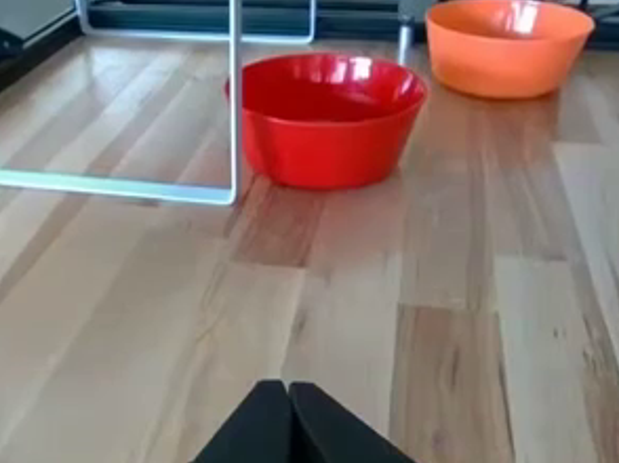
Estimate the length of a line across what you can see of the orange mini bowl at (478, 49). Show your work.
Physical span ≈ 10.2 cm
Edge pixels: (430, 48), (582, 48)
Span in pixels = 582 - 430 = 152 px
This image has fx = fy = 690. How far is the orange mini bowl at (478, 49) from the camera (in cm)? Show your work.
Depth = focal length · physical span / span in pixels = 690 · 10.2 / 152 = 46.3 cm
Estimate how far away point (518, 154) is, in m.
0.42
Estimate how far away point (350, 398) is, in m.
0.26
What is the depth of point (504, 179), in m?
0.39
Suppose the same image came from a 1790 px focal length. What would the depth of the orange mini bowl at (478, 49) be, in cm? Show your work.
Depth = focal length · physical span / span in pixels = 1790 · 10.2 / 152 = 120.1 cm
